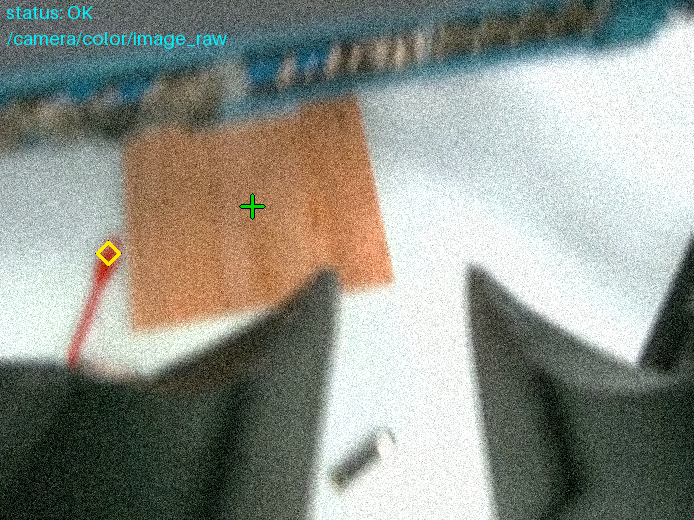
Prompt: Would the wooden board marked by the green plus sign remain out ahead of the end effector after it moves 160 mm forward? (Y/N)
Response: Y

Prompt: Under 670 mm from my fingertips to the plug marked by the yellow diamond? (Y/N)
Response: Y

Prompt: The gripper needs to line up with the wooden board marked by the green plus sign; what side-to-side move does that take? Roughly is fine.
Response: Around 135 mm left.

